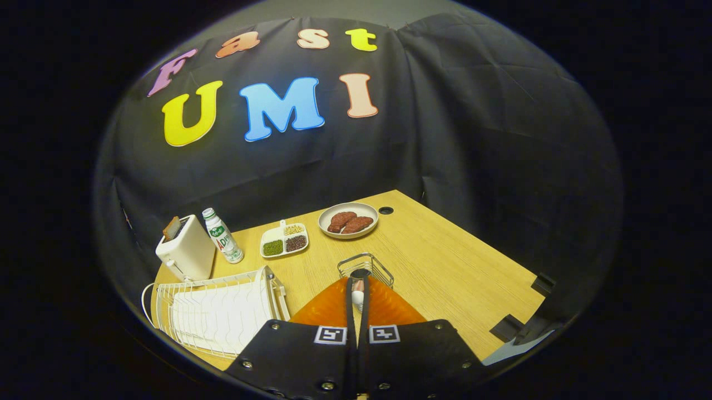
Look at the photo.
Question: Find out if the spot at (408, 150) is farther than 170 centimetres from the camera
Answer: nope

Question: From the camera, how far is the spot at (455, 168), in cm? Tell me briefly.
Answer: Estimated at 83.8 centimetres.

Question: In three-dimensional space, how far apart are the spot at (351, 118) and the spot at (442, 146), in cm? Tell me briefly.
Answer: Roughly 50.2 centimetres in a straight line.

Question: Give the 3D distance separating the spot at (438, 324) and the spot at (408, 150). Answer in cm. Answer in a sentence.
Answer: I get 103.3 centimetres.

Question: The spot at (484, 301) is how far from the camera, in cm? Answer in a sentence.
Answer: That's 23.7 centimetres.

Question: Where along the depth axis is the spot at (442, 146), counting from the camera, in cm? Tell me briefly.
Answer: About 85.3 centimetres from the camera.

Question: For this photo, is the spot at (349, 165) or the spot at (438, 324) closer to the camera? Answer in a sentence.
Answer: I'd say the spot at (438, 324).

